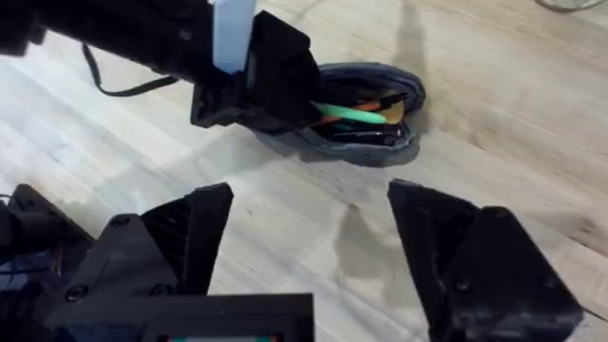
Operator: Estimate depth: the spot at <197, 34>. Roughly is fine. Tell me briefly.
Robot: The depth of the spot at <197, 34> is 22cm.
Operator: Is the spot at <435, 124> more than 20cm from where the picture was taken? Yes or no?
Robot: yes
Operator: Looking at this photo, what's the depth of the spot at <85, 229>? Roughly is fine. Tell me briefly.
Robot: The depth of the spot at <85, 229> is 54cm.
